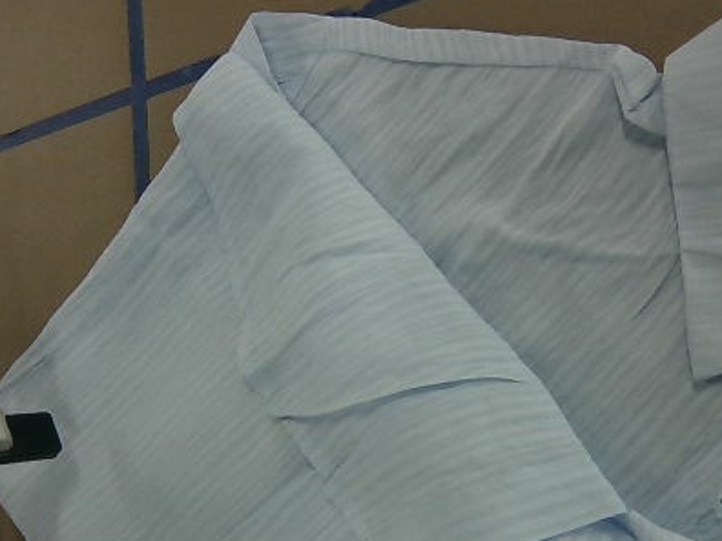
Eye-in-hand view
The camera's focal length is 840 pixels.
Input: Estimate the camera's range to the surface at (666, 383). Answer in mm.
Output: 300
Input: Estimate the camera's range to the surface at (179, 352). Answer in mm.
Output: 399
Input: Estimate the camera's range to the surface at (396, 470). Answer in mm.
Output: 309
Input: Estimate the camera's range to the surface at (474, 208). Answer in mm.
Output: 347
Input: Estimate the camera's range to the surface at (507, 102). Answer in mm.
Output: 349
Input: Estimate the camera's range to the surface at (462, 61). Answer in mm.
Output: 361
